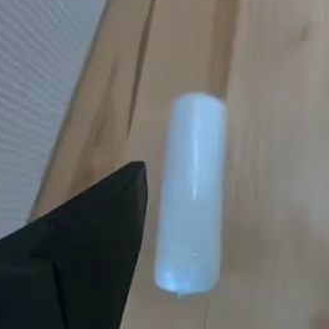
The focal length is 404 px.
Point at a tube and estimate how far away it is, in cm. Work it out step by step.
Pixel: (190, 191)
Endpoints: (184, 295), (201, 92)
Size in pixels = √((201 − 184)² + (295 − 92)²) = 204 px
Actual size ≈ 9.5 cm
Distance = focal length × actual size / size in pixels = 404 × 9.5 / 204 = 18.8 cm
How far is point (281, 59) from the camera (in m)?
0.218
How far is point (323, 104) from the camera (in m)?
0.208
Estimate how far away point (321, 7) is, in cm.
22.7
